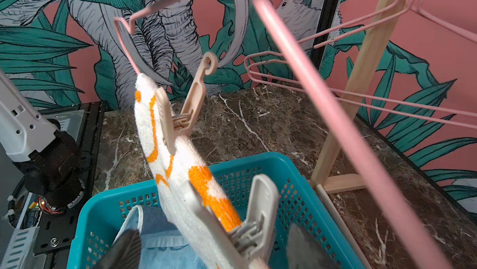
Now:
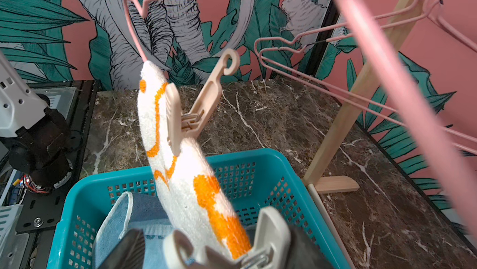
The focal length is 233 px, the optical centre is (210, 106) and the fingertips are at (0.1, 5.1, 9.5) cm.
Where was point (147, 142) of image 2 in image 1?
[146, 148]
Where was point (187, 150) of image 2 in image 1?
[181, 147]
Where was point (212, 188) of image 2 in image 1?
[205, 177]
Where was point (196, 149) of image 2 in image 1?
[189, 145]
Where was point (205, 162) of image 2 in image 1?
[197, 156]
